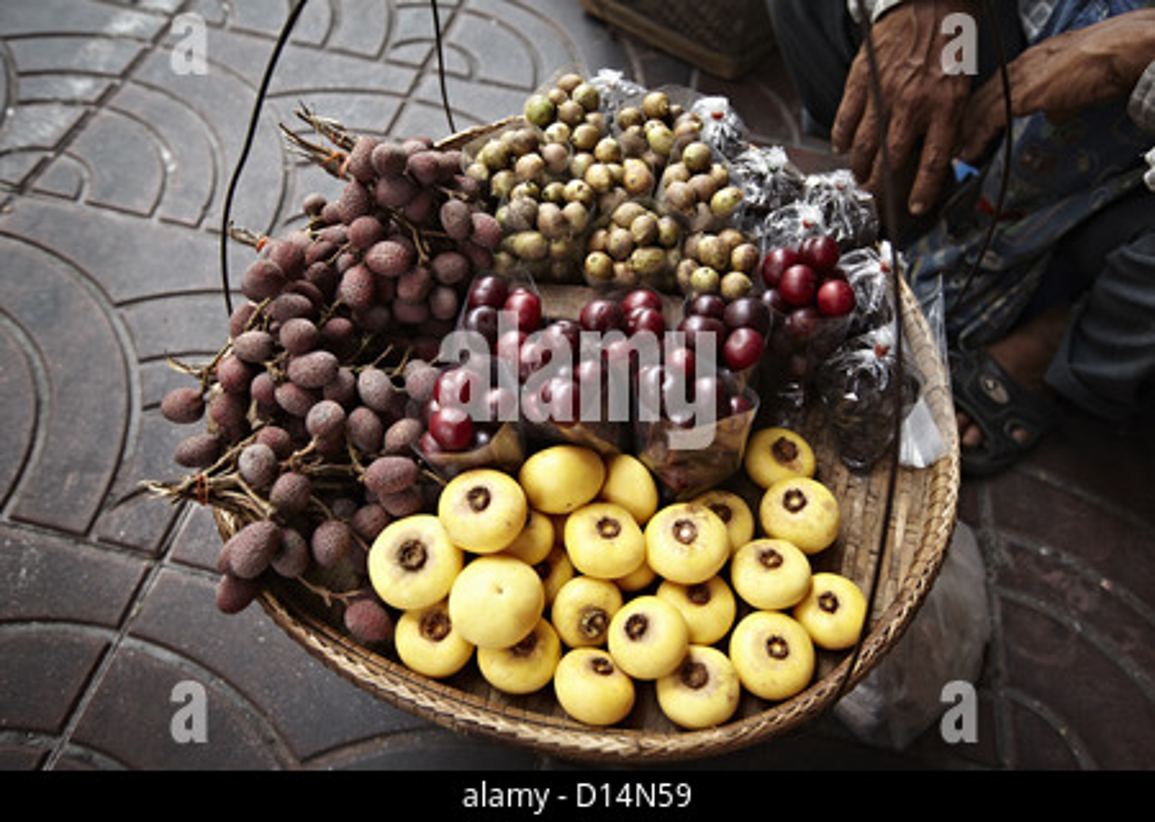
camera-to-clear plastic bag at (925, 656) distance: 881mm.
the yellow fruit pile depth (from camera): 749mm.
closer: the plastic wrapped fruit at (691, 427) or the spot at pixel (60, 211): The plastic wrapped fruit at (691, 427).
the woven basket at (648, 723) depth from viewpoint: 714mm.
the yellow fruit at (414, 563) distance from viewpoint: 701mm.
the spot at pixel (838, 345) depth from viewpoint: 816mm.
